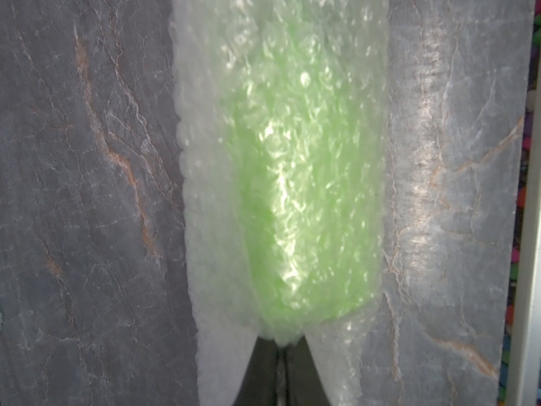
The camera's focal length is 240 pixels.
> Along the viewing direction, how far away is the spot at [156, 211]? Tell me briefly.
Looking through the camera, the spot at [156, 211] is about 0.184 m away.
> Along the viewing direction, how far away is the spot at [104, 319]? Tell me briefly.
Looking through the camera, the spot at [104, 319] is about 0.207 m away.
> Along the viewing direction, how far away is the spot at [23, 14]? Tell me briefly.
Looking through the camera, the spot at [23, 14] is about 0.191 m away.
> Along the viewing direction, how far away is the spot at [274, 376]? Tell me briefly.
Looking through the camera, the spot at [274, 376] is about 0.064 m away.
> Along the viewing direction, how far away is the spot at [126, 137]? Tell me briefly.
Looking through the camera, the spot at [126, 137] is about 0.183 m away.
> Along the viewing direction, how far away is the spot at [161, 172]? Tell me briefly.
Looking through the camera, the spot at [161, 172] is about 0.180 m away.
